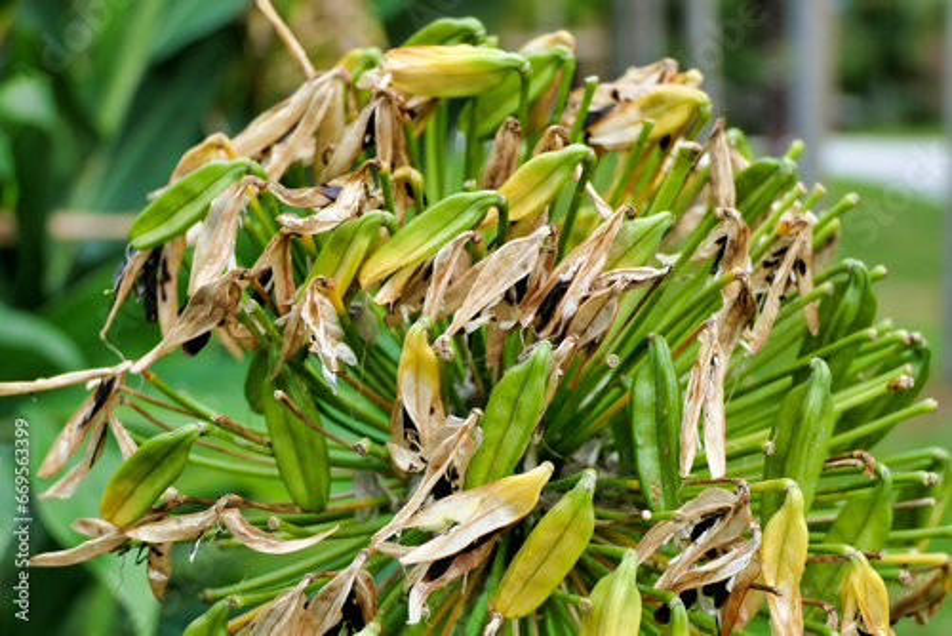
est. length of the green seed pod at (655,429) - 38 millimetres
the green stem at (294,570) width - 3 millimetres
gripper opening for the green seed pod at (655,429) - 11 millimetres
